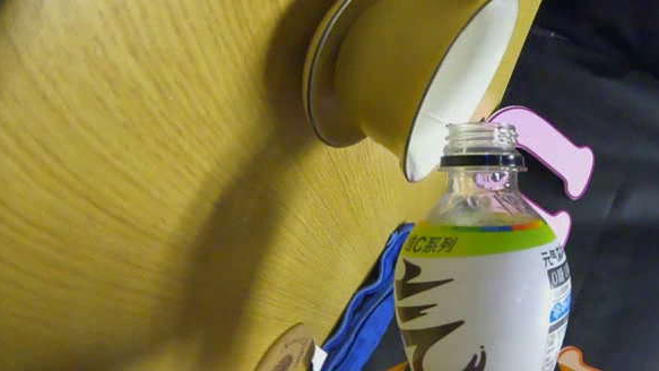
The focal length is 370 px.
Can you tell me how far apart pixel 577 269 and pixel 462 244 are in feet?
2.133

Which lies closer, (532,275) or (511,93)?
(532,275)

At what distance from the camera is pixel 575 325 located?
1.609 feet

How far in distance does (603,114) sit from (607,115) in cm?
1.2

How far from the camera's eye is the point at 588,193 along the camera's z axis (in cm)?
62.5

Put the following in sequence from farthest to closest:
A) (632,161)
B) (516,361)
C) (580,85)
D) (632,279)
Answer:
(580,85)
(632,161)
(632,279)
(516,361)

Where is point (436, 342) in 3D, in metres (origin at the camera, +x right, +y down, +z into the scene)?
(0.026, 0.048, 0.087)

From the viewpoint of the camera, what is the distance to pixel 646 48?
2.073 feet

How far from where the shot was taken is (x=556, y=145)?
2.254ft

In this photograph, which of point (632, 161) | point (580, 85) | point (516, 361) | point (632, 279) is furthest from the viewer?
point (580, 85)

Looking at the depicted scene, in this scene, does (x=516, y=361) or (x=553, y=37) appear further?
(x=553, y=37)

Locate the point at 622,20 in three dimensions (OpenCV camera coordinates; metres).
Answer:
(0.701, -0.538, 0.639)

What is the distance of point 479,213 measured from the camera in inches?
3.66

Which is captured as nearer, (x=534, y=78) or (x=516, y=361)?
(x=516, y=361)

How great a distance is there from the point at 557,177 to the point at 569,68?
355mm

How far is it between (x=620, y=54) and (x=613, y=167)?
40.2 centimetres

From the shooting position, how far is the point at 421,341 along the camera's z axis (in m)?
0.091

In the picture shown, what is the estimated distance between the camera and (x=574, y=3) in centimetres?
70.0

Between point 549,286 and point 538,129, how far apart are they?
764 mm

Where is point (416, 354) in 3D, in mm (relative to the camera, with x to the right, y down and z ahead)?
(22, 56, 94)

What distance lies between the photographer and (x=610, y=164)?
0.630 metres

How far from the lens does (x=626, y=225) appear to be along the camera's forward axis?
560 mm

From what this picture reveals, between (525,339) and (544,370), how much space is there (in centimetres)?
2.0
